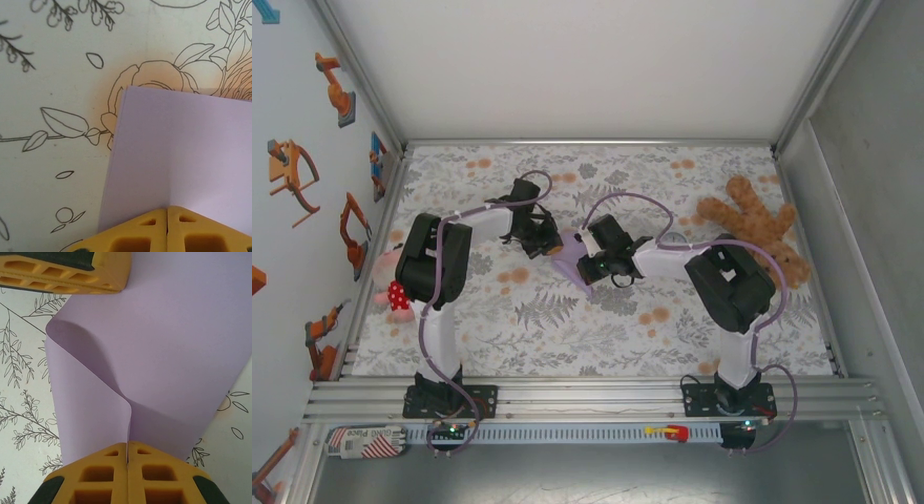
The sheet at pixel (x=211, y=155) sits 3 centimeters from the gripper's fingertips.
